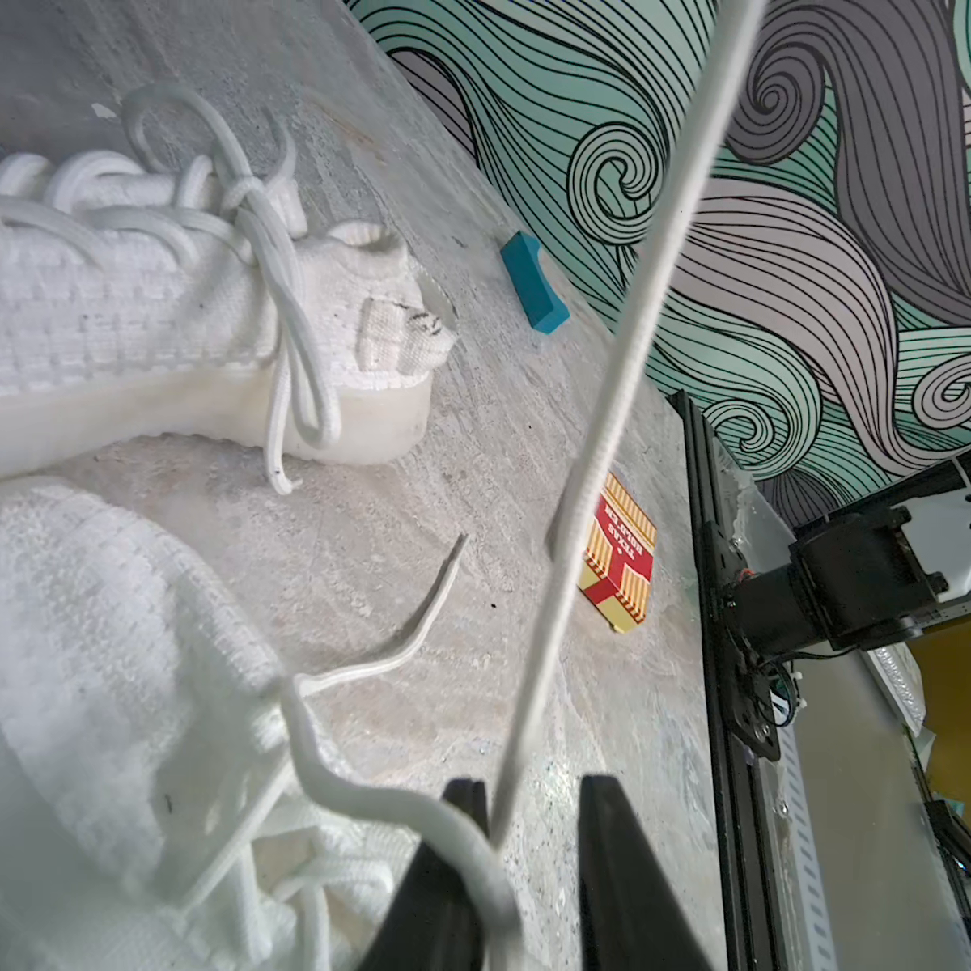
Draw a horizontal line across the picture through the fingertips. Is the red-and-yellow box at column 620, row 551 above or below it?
Above.
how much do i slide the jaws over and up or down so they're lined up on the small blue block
Right: 11 millimetres, then up: 14 millimetres.
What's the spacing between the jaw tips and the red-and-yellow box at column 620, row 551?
268 millimetres.
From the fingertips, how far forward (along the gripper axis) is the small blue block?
401 millimetres.
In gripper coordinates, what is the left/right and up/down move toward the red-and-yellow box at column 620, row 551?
Right: 58 millimetres, then down: 104 millimetres.
